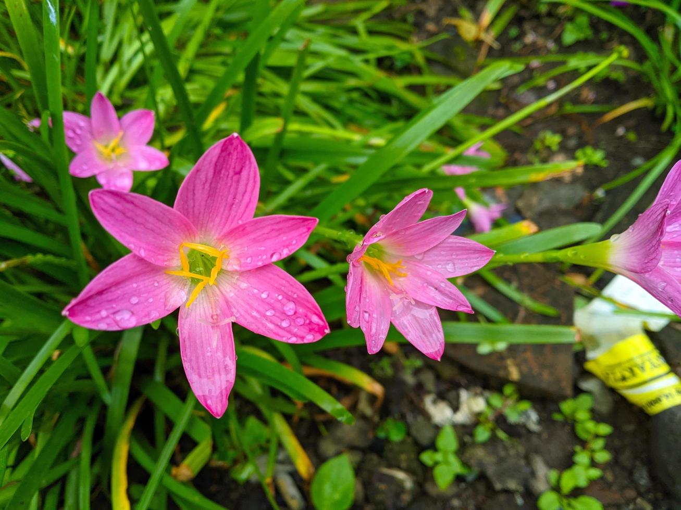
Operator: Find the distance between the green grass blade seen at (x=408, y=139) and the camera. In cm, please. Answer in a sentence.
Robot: The camera sees the green grass blade seen at (x=408, y=139) at a depth of 17.7 cm.
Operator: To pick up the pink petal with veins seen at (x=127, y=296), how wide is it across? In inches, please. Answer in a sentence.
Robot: The true width of the pink petal with veins seen at (x=127, y=296) is 0.6 in.
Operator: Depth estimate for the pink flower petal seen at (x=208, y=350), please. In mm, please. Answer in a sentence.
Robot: In this image, the depth of the pink flower petal seen at (x=208, y=350) is roughly 120 mm.
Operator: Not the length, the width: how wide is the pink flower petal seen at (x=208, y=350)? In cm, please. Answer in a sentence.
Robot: The width across the pink flower petal seen at (x=208, y=350) works out to 1.2 cm.
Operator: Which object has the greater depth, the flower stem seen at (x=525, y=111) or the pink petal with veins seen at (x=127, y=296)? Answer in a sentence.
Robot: In this photo, of the flower stem seen at (x=525, y=111) and the pink petal with veins seen at (x=127, y=296), the more distant one is the flower stem.
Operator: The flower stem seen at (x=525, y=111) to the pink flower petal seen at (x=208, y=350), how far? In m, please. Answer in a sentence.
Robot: The actual distance between the flower stem seen at (x=525, y=111) and the pink flower petal seen at (x=208, y=350) is close to 0.144 m.
